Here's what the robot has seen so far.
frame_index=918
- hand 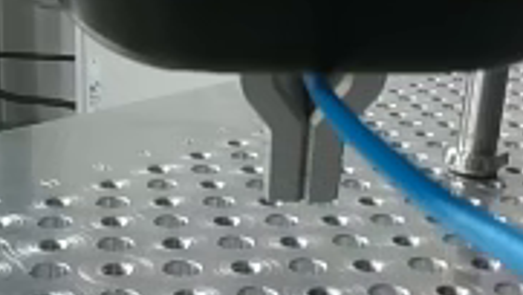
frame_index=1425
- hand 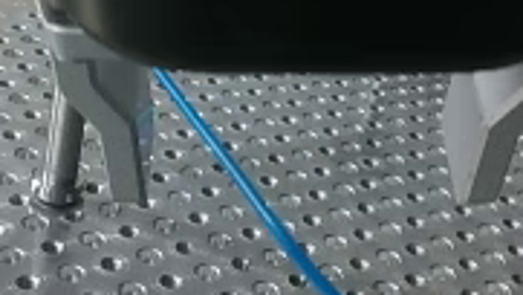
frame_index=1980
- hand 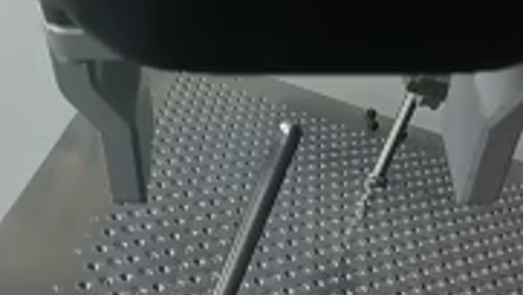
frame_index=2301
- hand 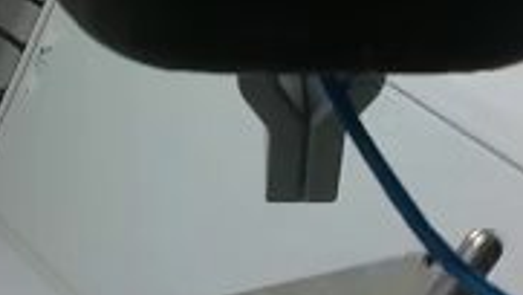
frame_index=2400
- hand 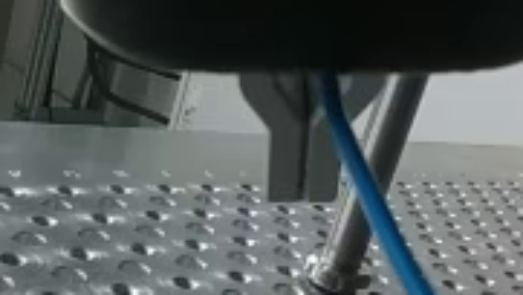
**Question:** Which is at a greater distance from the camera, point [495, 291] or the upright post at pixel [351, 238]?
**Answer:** Point [495, 291] lies farther out.

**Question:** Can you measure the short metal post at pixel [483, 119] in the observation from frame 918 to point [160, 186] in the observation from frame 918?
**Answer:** Around 10.0 centimetres, point to point.

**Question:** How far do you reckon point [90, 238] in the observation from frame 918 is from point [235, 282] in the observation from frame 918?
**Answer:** The distance is about 3.9 centimetres.

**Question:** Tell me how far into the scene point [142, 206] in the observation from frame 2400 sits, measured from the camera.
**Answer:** 27.4 centimetres or so.

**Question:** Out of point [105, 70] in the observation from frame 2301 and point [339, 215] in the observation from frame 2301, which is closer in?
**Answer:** Looks like point [339, 215] in the observation from frame 2301.

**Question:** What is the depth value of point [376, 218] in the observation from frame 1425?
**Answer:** The camera is 34.4 centimetres from point [376, 218] in the observation from frame 1425.

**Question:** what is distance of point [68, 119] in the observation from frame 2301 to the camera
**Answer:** I'd say 165.1 centimetres.

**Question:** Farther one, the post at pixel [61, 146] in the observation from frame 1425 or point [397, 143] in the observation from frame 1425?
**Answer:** Point [397, 143] in the observation from frame 1425 is further away.

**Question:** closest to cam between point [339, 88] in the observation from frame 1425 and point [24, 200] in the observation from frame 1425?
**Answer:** Looks like point [24, 200] in the observation from frame 1425.

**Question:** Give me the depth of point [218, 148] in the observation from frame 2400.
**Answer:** Around 36.5 centimetres.

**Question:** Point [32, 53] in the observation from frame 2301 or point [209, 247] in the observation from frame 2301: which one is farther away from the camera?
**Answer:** Point [32, 53] in the observation from frame 2301, I'd say.

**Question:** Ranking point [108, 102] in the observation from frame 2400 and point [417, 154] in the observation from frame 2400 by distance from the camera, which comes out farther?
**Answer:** Point [108, 102] in the observation from frame 2400 lies farther out.

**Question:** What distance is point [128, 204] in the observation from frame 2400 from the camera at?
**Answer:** About 27.2 centimetres from the camera.

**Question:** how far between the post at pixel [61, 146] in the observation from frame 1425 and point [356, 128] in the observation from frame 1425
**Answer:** Roughly 16.2 centimetres in a straight line.

